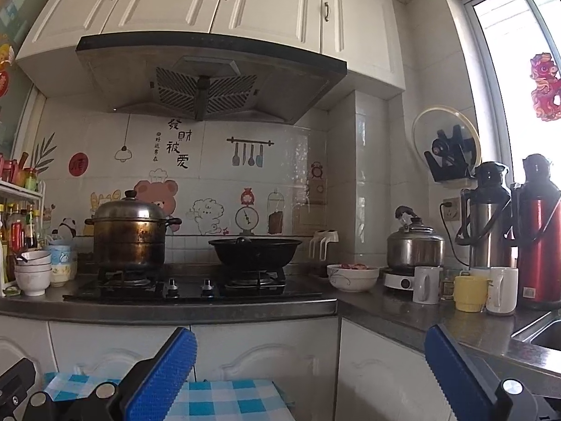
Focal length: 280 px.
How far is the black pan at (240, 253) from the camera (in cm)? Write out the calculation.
True size ≈ 25.4 cm
Opposite edges: (217, 253), (294, 253)
Apparent size = 294 − 217 = 77 px
Distance from the camera = focal length × true size / apparent size = 280 × 25.4 / 77 = 92.4 cm
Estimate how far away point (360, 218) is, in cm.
112.0
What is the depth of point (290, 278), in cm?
109.8
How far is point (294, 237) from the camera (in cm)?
129.1
